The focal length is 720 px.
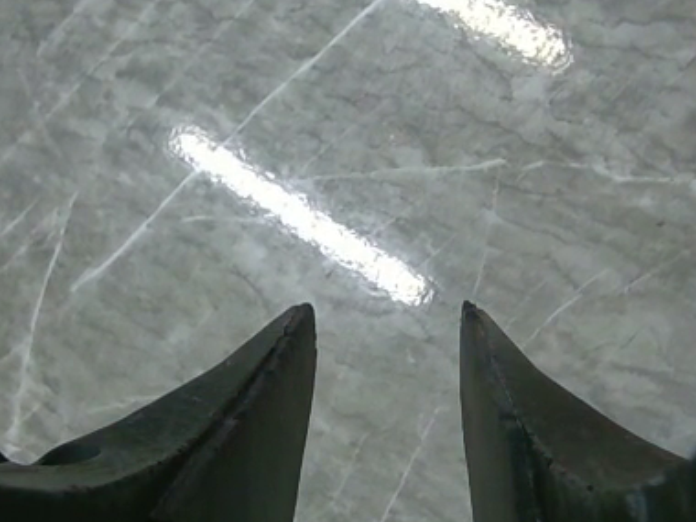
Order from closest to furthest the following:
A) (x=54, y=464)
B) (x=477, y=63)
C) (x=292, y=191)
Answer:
(x=54, y=464)
(x=477, y=63)
(x=292, y=191)

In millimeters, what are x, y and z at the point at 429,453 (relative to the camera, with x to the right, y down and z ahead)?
(33, 78, 293)

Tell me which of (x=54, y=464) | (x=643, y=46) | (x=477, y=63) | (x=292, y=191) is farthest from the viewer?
(x=292, y=191)

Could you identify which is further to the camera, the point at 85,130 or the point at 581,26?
the point at 85,130

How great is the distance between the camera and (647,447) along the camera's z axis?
79 millimetres

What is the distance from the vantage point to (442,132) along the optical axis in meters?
0.28

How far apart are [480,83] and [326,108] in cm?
6.6

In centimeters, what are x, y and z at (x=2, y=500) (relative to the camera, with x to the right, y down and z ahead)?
(-2.0, 1.4, 4.5)

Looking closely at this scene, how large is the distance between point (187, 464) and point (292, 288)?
9.45 inches

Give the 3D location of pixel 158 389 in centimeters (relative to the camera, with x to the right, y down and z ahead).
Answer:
(-8.9, 6.0, 35.1)

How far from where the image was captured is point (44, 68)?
36.6cm

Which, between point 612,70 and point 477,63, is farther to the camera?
point 477,63

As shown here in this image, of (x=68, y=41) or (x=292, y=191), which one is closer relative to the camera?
(x=292, y=191)

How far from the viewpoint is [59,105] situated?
364 mm

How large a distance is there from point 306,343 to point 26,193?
0.941 feet

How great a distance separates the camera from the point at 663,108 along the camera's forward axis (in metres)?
0.24

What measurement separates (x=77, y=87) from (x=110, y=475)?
32.7cm

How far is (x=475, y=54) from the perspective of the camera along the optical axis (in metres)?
0.27

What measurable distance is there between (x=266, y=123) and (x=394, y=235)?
7.6 cm

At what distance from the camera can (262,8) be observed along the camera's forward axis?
1.017ft

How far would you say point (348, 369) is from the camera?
0.31 meters

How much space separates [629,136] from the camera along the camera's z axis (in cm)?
25.0

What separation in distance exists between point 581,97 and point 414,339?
11.4 cm
